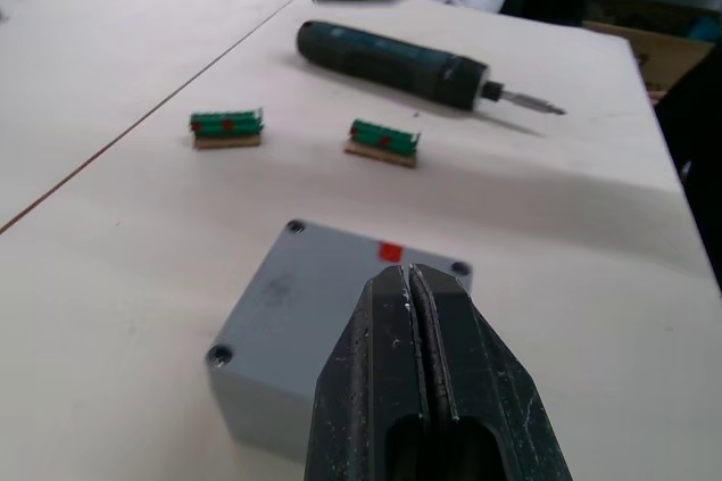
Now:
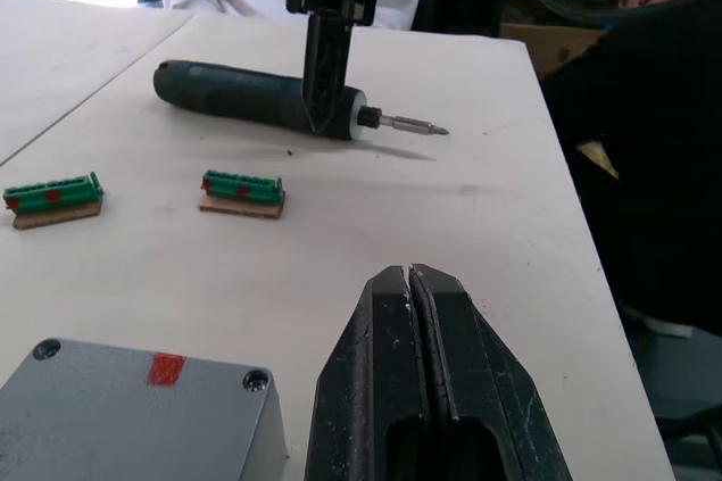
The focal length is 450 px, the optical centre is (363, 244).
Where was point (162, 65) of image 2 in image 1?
[305, 24]
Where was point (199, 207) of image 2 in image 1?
[344, 150]
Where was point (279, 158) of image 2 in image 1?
[407, 118]
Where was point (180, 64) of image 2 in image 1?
[322, 25]
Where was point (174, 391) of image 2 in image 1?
hidden
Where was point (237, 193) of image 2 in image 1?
[379, 142]
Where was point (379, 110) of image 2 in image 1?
[501, 86]
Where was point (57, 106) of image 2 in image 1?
[208, 51]
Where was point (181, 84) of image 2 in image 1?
[322, 43]
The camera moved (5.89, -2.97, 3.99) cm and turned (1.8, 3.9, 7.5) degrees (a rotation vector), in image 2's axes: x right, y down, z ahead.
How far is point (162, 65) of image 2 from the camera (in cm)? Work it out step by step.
Same point in image 1: (305, 24)
Lens distortion: small
Corrected for the turn = (305, 24) rotated by (-1.8, -3.9, -7.5) degrees = (247, 50)
Shift in x = 247 - 162 = 85 px
Pixels from centre = 247 - 363 = -116 px
Depth = (focal length * move right - pixels from centre * move ahead) / shift = (450 * 5.89 - (-116) * 3.99) / 85 = (2650.5 - (-462.84)) / 85 = 3113.34 / 85 = 36.6 cm
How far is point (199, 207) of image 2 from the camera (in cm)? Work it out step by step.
Same point in image 1: (344, 150)
Lens distortion: small
Corrected for the turn = (344, 150) rotated by (-1.8, -3.9, -7.5) degrees = (302, 169)
Shift in x = 302 - 199 = 103 px
Pixels from centre = 302 - 363 = -61 px
Depth = (focal length * move right - pixels from centre * move ahead) / shift = (450 * 5.89 - (-61) * 3.99) / 103 = (2650.5 - (-243.39)) / 103 = 2893.89 / 103 = 28.1 cm
